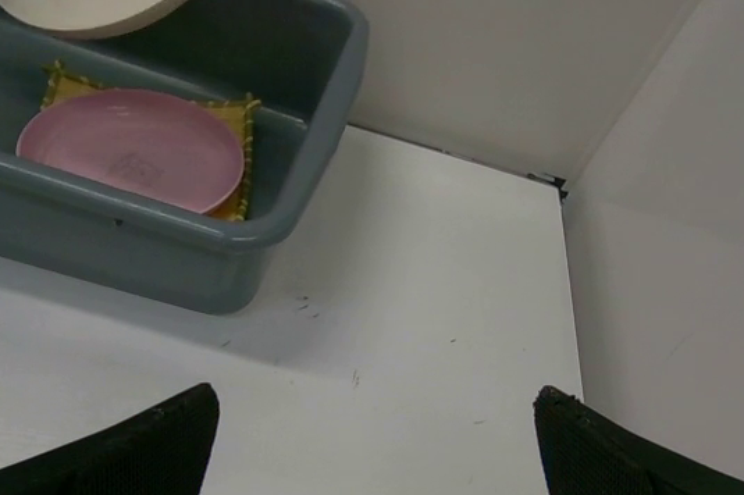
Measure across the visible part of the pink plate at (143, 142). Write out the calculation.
Real span ≈ 19.5 cm
Edge pixels: (45, 110), (243, 172)
Span in the image = √((243 − 45)² + (172 − 110)²) = 207 px
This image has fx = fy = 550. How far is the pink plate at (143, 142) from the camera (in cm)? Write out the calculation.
Distance from the camera = focal length × real span ÷ span in the image = 550 × 19.5 ÷ 207 = 51.8 cm
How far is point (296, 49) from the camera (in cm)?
60.1
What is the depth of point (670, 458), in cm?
9.3
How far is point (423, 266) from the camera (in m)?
0.59
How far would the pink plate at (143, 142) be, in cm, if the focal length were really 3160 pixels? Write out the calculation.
Distance from the camera = focal length × real span ÷ span in the image = 3160 × 19.5 ÷ 207 = 297.7 cm
